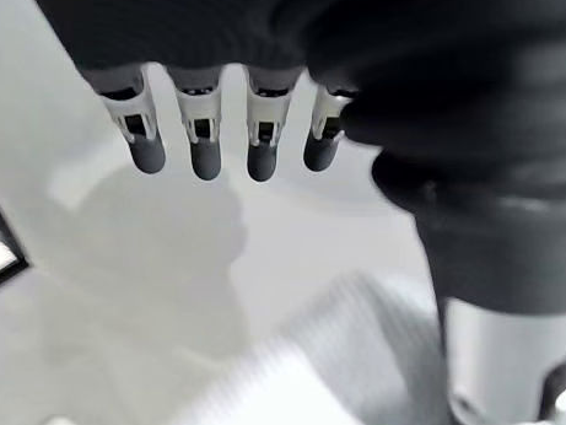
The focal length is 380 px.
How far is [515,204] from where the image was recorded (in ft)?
0.224

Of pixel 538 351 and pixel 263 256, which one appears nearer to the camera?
pixel 538 351

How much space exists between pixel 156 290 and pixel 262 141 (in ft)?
1.532

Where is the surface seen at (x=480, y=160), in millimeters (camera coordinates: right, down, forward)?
(31, -8, 64)

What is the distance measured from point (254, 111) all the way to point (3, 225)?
0.803 metres

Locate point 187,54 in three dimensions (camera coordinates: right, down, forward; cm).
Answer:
(-2.3, -3.8, 9.7)

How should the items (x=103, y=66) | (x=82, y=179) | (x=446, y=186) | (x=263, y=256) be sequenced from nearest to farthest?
(x=446, y=186) < (x=103, y=66) < (x=263, y=256) < (x=82, y=179)

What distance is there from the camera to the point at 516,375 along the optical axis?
12.8 centimetres

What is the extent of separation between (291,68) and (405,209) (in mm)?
46

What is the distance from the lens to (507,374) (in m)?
0.129

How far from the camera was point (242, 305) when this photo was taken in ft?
1.575

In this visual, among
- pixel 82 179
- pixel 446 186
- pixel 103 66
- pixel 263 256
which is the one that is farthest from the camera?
pixel 82 179

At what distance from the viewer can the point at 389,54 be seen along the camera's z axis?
6.2 cm

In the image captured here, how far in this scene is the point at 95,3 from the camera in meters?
0.081

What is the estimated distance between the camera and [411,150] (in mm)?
74

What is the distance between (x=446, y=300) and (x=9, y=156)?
70.0cm

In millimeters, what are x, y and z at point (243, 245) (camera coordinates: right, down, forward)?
(-43, 35, 412)

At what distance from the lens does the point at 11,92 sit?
0.505 m

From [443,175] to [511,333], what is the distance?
6.9cm

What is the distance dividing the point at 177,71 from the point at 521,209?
13.0cm

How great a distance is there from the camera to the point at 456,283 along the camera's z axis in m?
0.108

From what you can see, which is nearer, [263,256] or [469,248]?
[469,248]

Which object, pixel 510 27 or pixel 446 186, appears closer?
pixel 510 27
